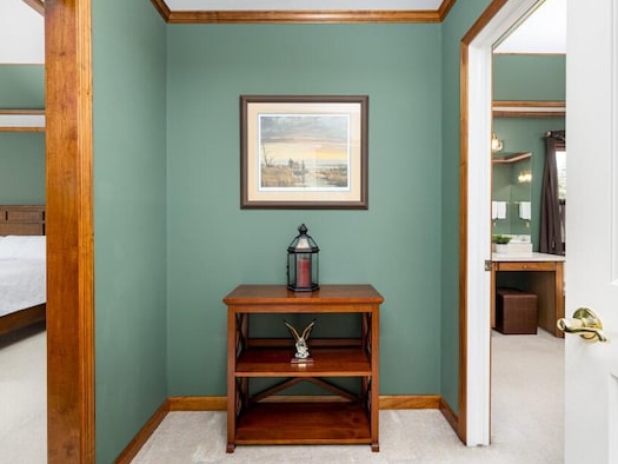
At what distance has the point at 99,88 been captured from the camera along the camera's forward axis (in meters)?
1.82

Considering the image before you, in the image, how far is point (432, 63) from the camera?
263 centimetres

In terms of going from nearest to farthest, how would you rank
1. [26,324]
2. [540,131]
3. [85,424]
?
1. [85,424]
2. [26,324]
3. [540,131]

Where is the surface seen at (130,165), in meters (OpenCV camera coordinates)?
(-0.89, -0.33, 2.13)

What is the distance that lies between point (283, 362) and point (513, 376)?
1.93 meters

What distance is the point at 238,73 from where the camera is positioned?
266 cm

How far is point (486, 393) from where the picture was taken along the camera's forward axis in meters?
2.20

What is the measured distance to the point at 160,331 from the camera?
2.57 metres

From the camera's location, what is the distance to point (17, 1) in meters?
2.59

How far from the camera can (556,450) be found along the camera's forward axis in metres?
2.12

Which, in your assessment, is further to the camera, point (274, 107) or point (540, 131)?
point (540, 131)

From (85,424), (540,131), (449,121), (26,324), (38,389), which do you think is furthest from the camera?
(540,131)

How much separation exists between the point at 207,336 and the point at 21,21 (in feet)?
8.02

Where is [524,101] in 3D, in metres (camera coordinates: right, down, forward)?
(2.31, -1.39, 4.41)

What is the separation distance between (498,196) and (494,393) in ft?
9.21

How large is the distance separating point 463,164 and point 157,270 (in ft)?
6.06

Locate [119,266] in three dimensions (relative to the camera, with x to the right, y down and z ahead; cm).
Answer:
(-89, 16, 201)

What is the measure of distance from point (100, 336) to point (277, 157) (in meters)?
1.42

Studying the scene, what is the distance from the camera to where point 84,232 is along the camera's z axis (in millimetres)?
1701

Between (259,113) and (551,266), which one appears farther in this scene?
(551,266)

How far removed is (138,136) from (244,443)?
5.57ft

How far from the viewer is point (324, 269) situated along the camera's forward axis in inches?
105

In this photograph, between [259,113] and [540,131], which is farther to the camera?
[540,131]
